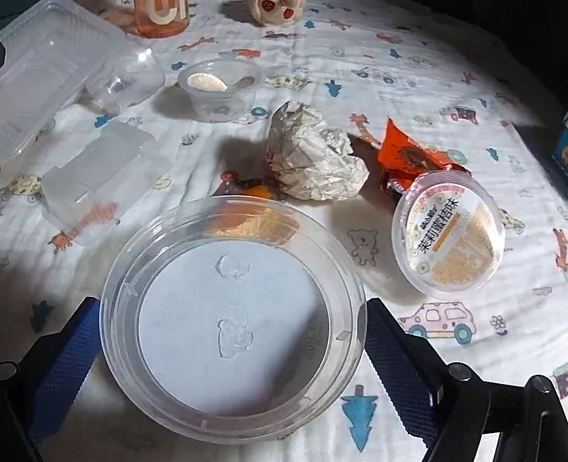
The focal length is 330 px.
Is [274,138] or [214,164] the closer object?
[274,138]

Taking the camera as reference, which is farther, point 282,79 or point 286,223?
point 282,79

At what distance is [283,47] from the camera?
14.05 inches

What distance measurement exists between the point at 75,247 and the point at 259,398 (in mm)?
141

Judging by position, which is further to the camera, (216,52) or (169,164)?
(216,52)

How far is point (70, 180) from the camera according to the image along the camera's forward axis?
171 mm

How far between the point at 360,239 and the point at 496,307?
10.4 cm

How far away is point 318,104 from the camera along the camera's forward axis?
0.938ft

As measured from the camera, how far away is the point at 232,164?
0.23 m

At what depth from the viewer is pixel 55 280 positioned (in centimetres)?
15.5

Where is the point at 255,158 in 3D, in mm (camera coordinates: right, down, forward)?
(-20, -52, 234)

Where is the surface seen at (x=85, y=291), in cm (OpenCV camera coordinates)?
(-10.6, 3.5, 15.6)

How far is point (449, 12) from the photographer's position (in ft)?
1.97

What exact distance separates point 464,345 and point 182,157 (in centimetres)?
22.2

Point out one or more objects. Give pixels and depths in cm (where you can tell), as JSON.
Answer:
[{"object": "clear lid", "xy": [100, 179]}, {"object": "round clear dish", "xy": [230, 320]}, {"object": "crumpled paper ball", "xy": [311, 162], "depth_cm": 17.5}, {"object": "orange wrapper", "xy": [408, 158], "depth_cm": 21.4}, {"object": "labelled small tub", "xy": [446, 238], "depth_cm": 17.0}]

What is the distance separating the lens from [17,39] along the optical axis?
0.334ft

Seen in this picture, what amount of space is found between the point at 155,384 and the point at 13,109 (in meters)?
0.13

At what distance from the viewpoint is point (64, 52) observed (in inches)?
4.71
